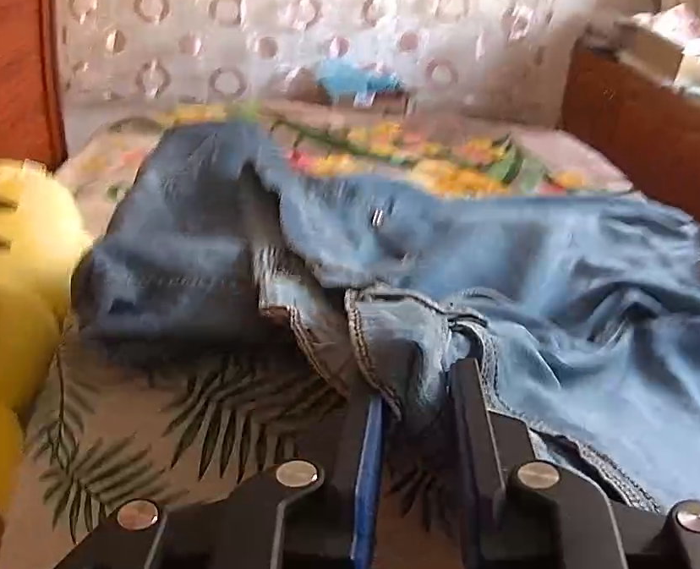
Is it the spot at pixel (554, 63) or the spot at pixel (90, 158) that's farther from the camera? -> The spot at pixel (554, 63).
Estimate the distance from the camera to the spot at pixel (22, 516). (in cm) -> 22.5 cm.
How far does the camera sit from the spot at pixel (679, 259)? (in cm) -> 45.9 cm.
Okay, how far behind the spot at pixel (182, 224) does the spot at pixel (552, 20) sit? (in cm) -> 154.7 cm.
